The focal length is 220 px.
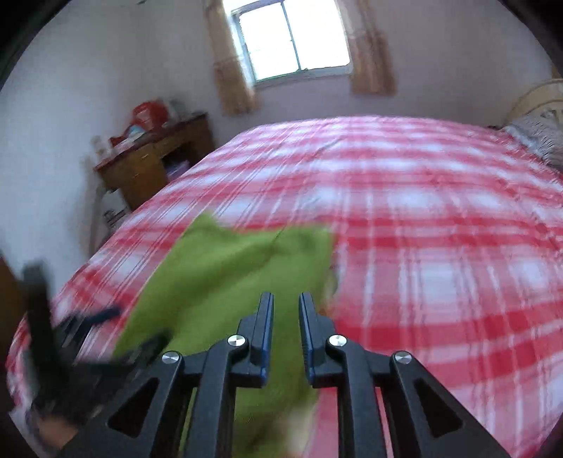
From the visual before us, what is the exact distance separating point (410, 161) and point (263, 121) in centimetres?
182.3

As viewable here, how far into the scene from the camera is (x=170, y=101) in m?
1.729

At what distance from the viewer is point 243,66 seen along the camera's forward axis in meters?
1.471

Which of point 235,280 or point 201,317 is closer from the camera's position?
point 201,317

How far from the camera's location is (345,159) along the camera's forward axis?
0.475 meters

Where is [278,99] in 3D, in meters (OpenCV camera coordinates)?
(-0.036, -1.328, 1.701)

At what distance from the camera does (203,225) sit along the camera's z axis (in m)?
0.287

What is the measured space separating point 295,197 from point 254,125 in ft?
6.231

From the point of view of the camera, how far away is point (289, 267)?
0.218m

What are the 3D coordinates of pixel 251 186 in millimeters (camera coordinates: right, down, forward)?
(-67, -122, 459)

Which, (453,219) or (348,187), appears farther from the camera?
(348,187)

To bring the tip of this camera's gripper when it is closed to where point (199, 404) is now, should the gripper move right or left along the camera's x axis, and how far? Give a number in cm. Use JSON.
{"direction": "left", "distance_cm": 2.5}

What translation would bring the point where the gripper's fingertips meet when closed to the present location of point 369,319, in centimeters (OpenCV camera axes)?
(7.8, 3.3, 4.6)

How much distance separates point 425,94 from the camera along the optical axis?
4.065 ft

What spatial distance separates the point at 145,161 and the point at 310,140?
52.78 inches

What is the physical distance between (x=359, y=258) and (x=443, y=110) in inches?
81.71

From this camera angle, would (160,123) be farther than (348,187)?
Yes

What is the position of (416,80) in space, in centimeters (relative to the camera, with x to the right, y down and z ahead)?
(116.0, -139.4, 119.1)

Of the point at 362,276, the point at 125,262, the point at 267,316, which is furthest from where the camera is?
the point at 125,262

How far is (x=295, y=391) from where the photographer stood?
0.128 meters

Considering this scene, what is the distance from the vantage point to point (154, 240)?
36.6 centimetres

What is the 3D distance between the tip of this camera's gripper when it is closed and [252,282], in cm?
8.5

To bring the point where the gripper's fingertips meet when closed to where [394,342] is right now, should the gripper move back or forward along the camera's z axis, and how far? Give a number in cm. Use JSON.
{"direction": "forward", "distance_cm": 2.1}

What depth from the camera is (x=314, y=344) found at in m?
0.078

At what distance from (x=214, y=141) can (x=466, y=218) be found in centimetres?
238.7

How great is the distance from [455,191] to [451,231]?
129 millimetres

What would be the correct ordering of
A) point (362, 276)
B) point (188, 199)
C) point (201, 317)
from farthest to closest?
point (188, 199)
point (362, 276)
point (201, 317)
